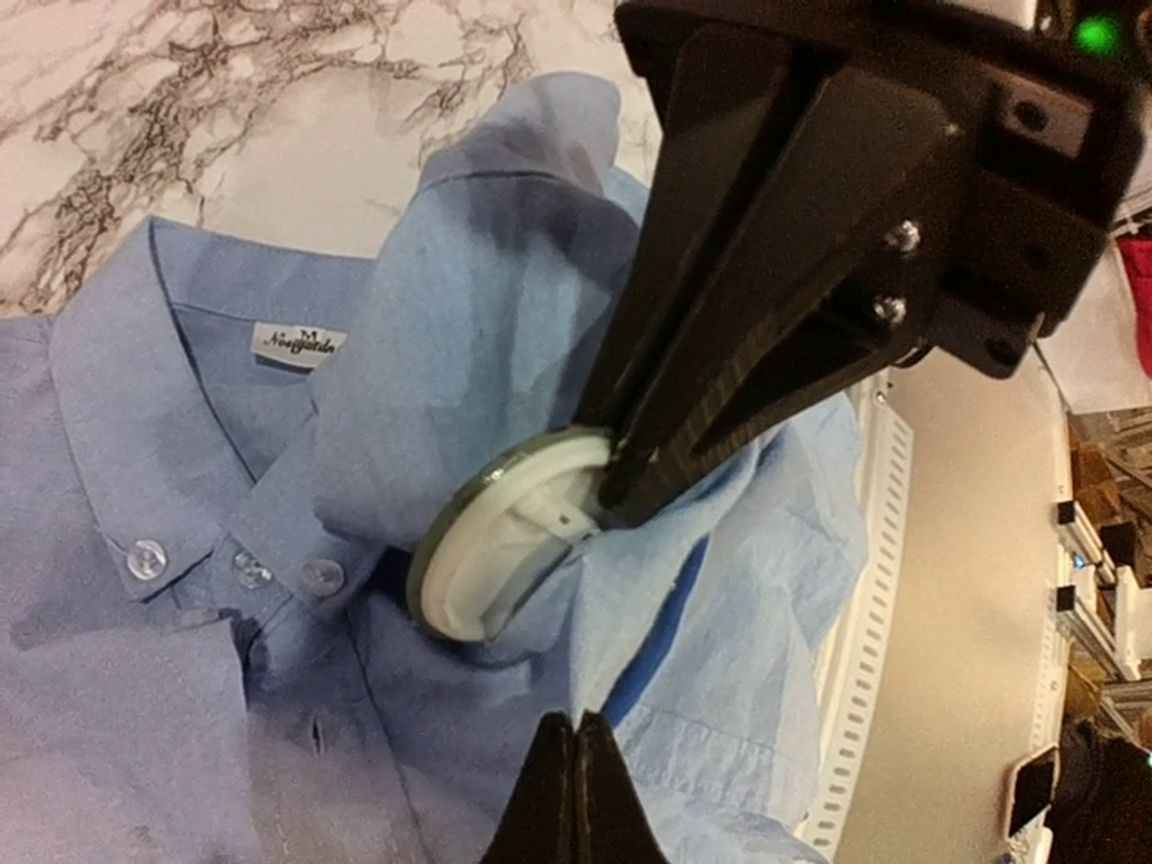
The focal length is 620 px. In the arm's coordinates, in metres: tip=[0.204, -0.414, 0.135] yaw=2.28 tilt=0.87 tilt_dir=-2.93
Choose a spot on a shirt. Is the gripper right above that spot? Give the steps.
Shirt: pixel (225, 692)
Where the gripper would land: (395, 669)
Offset right in the image ≈ -0.057 m
Offset up in the image ≈ 0.000 m
Image right, in the arm's axes = (cos(yaw), sin(yaw)) = (cos(2.28), sin(2.28)) = (-0.651, 0.759)
Image up, in the arm's axes = (-sin(yaw), cos(yaw)) = (-0.759, -0.651)
Move = offset right × image right + offset up × image up = -0.057 × (-0.651, 0.759) + 0.000 × (-0.759, -0.651) = (0.037, -0.043) m
Target = tip + move = (0.204, -0.414) + (0.037, -0.043) = (0.241, -0.457) m
Distance to move = √(0.037² + (-0.043)²) = 0.057 m
Lined up (within 0.02 m)? 0.057 ≥ 0.02, so no
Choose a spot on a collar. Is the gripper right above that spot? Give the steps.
Collar: pixel (170, 486)
Where the gripper would land: (395, 669)
Offset right in the image ≈ -0.079 m
Offset up in the image ≈ 0.049 m
Image right, in the arm's axes = (cos(yaw), sin(yaw)) = (cos(2.28), sin(2.28)) = (-0.651, 0.759)
Image up, in the arm's axes = (-sin(yaw), cos(yaw)) = (-0.759, -0.651)
Move = offset right × image right + offset up × image up = -0.079 × (-0.651, 0.759) + 0.049 × (-0.759, -0.651) = (0.014, -0.092) m
Target = tip + move = (0.204, -0.414) + (0.014, -0.092) = (0.218, -0.506) m
Distance to move = √(0.014² + (-0.092)²) = 0.093 m
Lined up (within 0.02 m)? 0.093 ≥ 0.02, so no
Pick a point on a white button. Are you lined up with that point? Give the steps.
White button: pixel (146, 557)
Where the gripper would land: (395, 669)
Offset right in the image ≈ -0.083 m
Offset up in the image ≈ 0.028 m
Image right, in the arm's axes = (cos(yaw), sin(yaw)) = (cos(2.28), sin(2.28)) = (-0.651, 0.759)
Image up, in the arm's axes = (-sin(yaw), cos(yaw)) = (-0.759, -0.651)
Move = offset right × image right + offset up × image up = -0.083 × (-0.651, 0.759) + 0.028 × (-0.759, -0.651) = (0.033, -0.081) m
Target = tip + move = (0.204, -0.414) + (0.033, -0.081) = (0.237, -0.495) m
Distance to move = √(0.033² + (-0.081)²) = 0.087 m
Lined up (within 0.02 m)? 0.087 ≥ 0.02, so no
